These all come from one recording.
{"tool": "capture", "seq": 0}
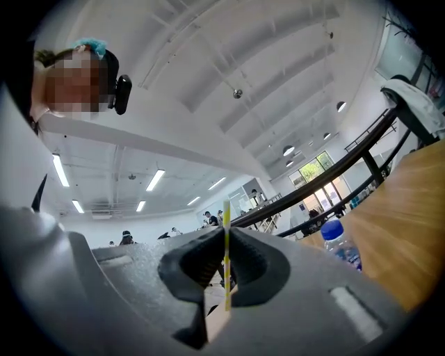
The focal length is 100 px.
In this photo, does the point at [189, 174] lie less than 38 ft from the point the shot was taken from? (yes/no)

Yes

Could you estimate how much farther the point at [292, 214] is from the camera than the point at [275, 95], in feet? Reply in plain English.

From the camera, the point at [292, 214] is more distant than the point at [275, 95] by 11.2 ft.

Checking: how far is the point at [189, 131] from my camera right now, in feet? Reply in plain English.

The z-distance from the camera to the point at [189, 131] is 6.2 ft.

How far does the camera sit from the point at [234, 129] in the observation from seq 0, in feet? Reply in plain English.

The z-distance from the camera to the point at [234, 129] in the observation from seq 0 is 12.2 ft.

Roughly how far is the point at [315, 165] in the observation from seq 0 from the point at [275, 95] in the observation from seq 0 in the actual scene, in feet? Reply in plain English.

The distance separating the point at [315, 165] in the observation from seq 0 and the point at [275, 95] in the observation from seq 0 is roughly 17.2 ft.

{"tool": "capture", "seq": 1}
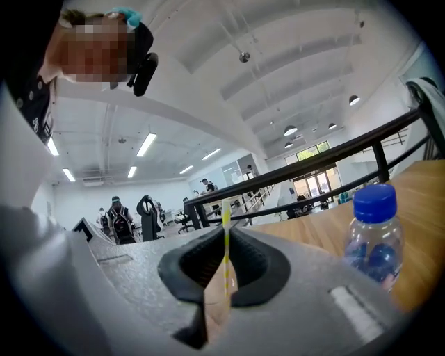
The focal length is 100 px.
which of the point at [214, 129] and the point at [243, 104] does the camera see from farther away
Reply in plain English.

Comparing the point at [214, 129] with the point at [243, 104], the object at greater depth is the point at [243, 104].

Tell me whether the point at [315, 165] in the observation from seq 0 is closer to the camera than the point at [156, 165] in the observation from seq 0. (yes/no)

No

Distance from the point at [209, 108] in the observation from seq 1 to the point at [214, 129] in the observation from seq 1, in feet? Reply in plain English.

The distance separating the point at [214, 129] in the observation from seq 1 and the point at [209, 108] in the observation from seq 1 is roughly 1.7 ft.

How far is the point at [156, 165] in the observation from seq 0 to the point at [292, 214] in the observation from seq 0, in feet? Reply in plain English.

The Euclidean distance from the point at [156, 165] in the observation from seq 0 to the point at [292, 214] in the observation from seq 0 measures 27.4 ft.

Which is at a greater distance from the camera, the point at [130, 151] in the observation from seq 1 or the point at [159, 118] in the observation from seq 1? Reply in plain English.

Of the point at [130, 151] in the observation from seq 1 and the point at [159, 118] in the observation from seq 1, the one with the larger depth is the point at [130, 151] in the observation from seq 1.

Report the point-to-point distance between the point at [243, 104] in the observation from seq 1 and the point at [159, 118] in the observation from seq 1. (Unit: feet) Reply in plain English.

The Euclidean distance from the point at [243, 104] in the observation from seq 1 to the point at [159, 118] in the observation from seq 1 measures 9.8 ft.

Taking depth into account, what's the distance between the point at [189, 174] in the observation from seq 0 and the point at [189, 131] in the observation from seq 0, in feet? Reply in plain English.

In the real scene, the point at [189, 174] in the observation from seq 0 and the point at [189, 131] in the observation from seq 0 are separated by 10.4 ft, point to point.

